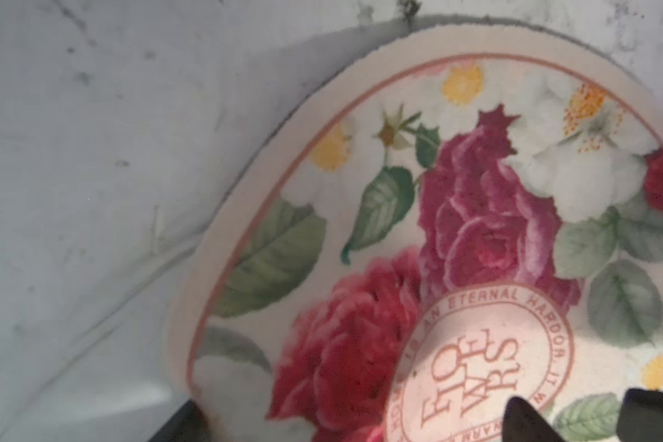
jaw tip to the rose coaster at (x=441, y=254) distance = 4.4 cm.
